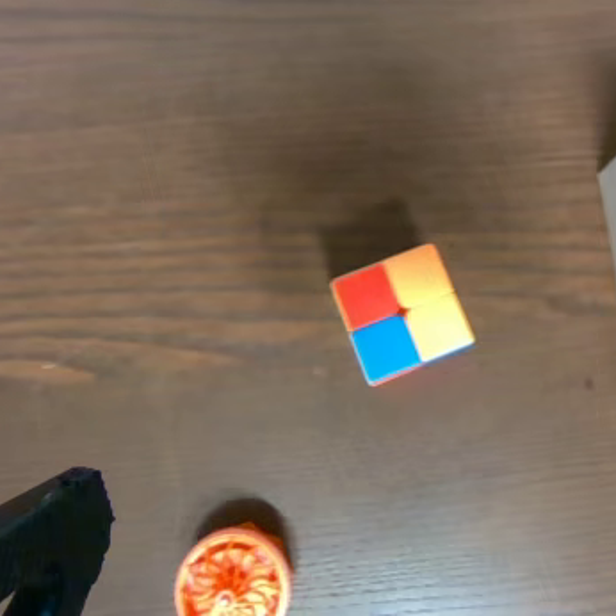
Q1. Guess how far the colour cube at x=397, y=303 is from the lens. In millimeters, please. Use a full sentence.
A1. The colour cube at x=397, y=303 has a depth from the camera of 256 millimeters.

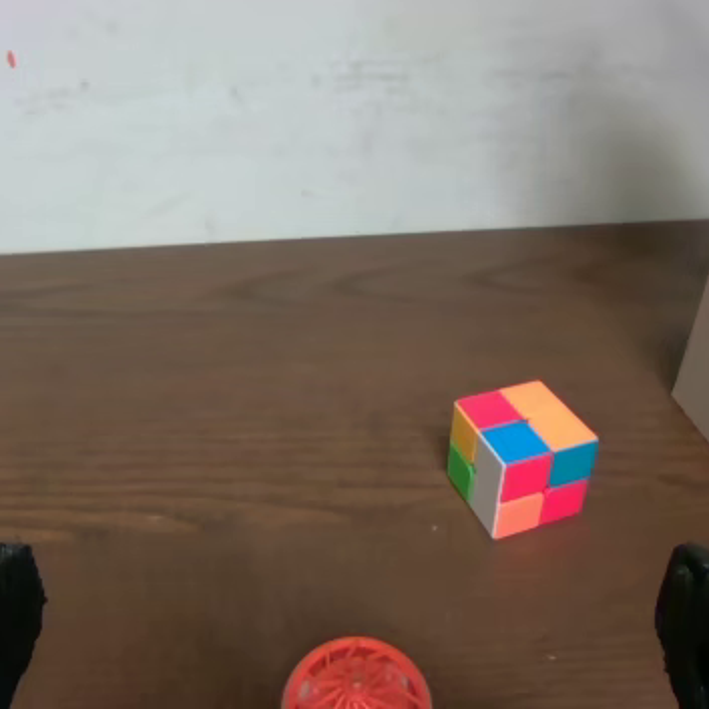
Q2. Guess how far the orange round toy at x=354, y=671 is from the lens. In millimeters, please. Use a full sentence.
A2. The orange round toy at x=354, y=671 has a depth from the camera of 231 millimeters.

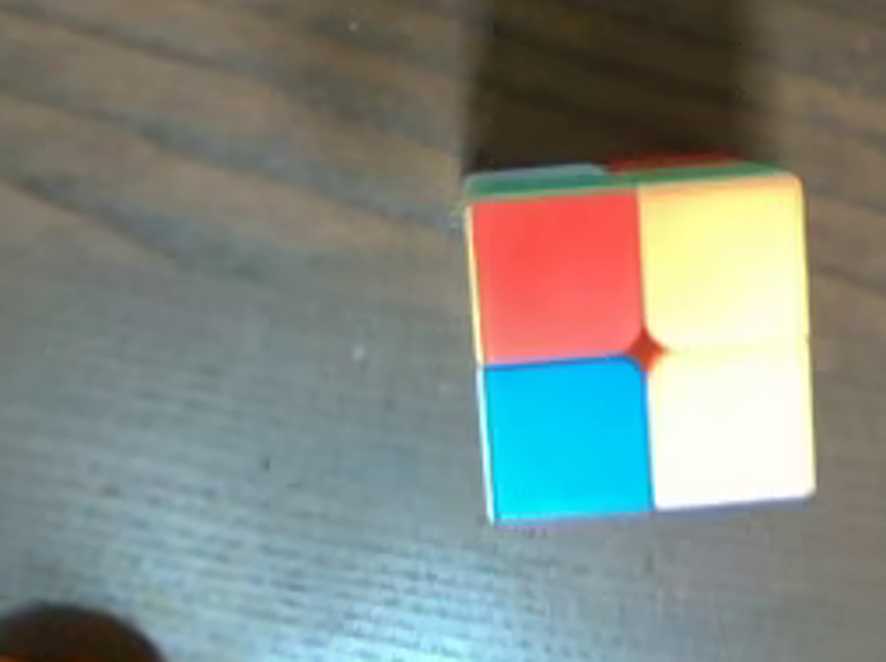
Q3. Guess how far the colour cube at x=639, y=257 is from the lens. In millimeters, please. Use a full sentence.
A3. The colour cube at x=639, y=257 has a depth from the camera of 166 millimeters.

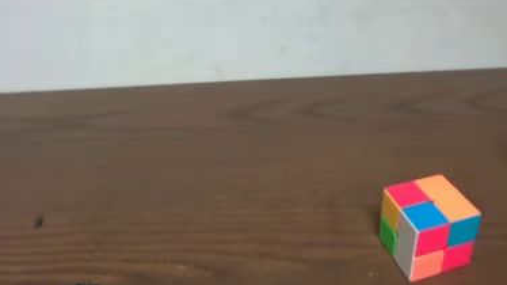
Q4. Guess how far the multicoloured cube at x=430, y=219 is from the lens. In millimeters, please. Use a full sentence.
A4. The multicoloured cube at x=430, y=219 has a depth from the camera of 291 millimeters.

